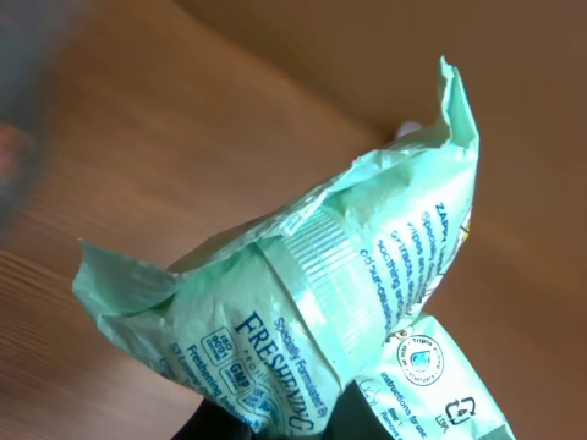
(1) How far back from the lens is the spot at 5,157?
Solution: 0.389 meters
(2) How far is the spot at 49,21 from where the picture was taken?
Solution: 0.459 meters
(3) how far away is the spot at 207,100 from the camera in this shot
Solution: 0.519 meters
